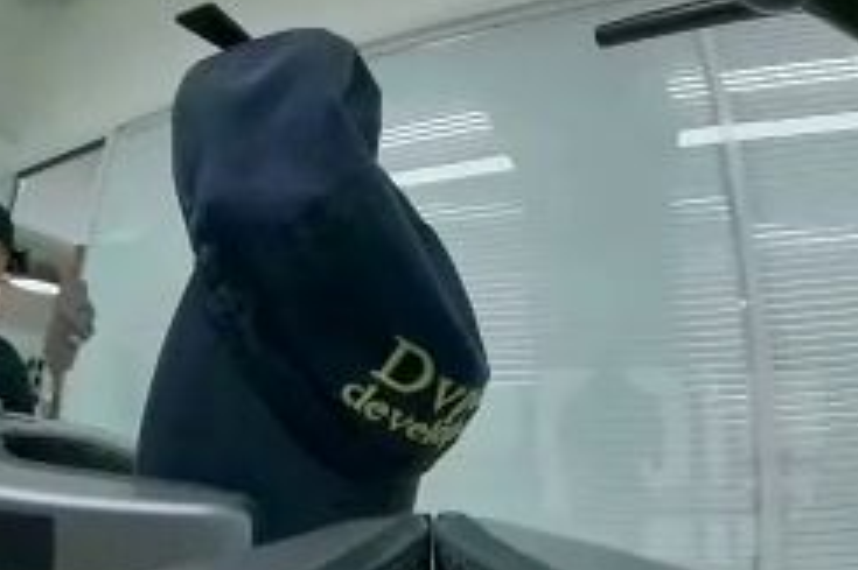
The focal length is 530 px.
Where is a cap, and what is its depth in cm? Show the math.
Pixel: (323, 368)
Edges: (194, 275), (469, 305)
Size in the image = sqrt((469 - 194)^2 + (305 - 275)^2) = 277 px
Real size ≈ 8.3 cm
Distance = focal length * real size / size in the image = 530 * 8.3 / 277 = 15.9 cm
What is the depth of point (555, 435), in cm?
107.9
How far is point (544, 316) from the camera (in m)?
1.153
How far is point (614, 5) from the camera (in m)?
1.263
